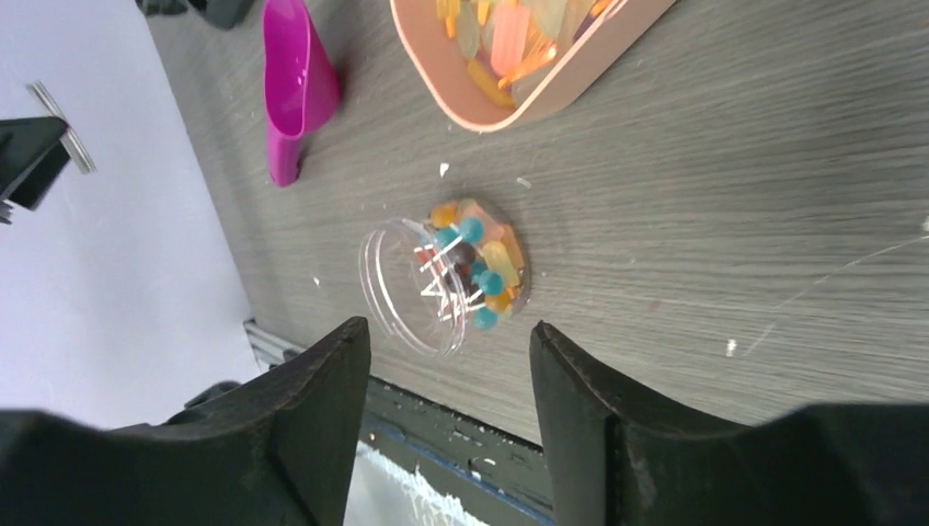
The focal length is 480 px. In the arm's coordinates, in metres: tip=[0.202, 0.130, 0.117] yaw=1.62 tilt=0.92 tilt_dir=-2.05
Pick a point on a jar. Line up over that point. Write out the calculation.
Jar: pixel (443, 263)
Where the gripper would land: (633, 237)
Offset right in the picture ≈ -0.096 m
Offset up in the picture ≈ -0.038 m
Picture right, in the arm's axes = (cos(yaw), sin(yaw)) = (cos(1.62), sin(1.62)) = (-0.049, 0.999)
Picture up, in the arm's axes = (-sin(yaw), cos(yaw)) = (-0.999, -0.049)
Move = offset right × picture right + offset up × picture up = -0.096 × (-0.049, 0.999) + (-0.038) × (-0.999, -0.049) = (0.043, -0.094) m
Goal = tip + move = (0.202, 0.130) + (0.043, -0.094) = (0.245, 0.036) m
Distance to move = √(0.043² + (-0.094)²) = 0.103 m
Lined up before the move (within 0.02 m)? 0.103 ≥ 0.02, so no
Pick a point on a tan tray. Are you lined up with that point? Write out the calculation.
Tan tray: pixel (562, 79)
Where the gripper would land: (633, 237)
Offset right in the picture ≈ -0.018 m
Offset up in the picture ≈ 0.067 m
Picture right, in the arm's axes = (cos(yaw), sin(yaw)) = (cos(1.62), sin(1.62)) = (-0.049, 0.999)
Picture up, in the arm's axes = (-sin(yaw), cos(yaw)) = (-0.999, -0.049)
Move = offset right × picture right + offset up × picture up = -0.018 × (-0.049, 0.999) + 0.067 × (-0.999, -0.049) = (-0.066, -0.021) m
Goal = tip + move = (0.202, 0.130) + (-0.066, -0.021) = (0.136, 0.109) m
Distance to move = √((-0.066)² + (-0.021)²) = 0.069 m
Lined up (within 0.02 m)? 0.069 ≥ 0.02, so no
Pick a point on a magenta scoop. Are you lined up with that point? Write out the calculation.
Magenta scoop: pixel (291, 60)
Where the gripper would land: (633, 237)
Offset right in the picture ≈ -0.259 m
Offset up in the picture ≈ 0.065 m
Picture right, in the arm's axes = (cos(yaw), sin(yaw)) = (cos(1.62), sin(1.62)) = (-0.049, 0.999)
Picture up, in the arm's axes = (-sin(yaw), cos(yaw)) = (-0.999, -0.049)
Move = offset right × picture right + offset up × picture up = -0.259 × (-0.049, 0.999) + 0.065 × (-0.999, -0.049) = (-0.052, -0.262) m
Goal = tip + move = (0.202, 0.130) + (-0.052, -0.262) = (0.150, -0.132) m
Distance to move = √((-0.052)² + (-0.262)²) = 0.267 m
Lined up (within 0.02 m)? 0.267 ≥ 0.02, so no
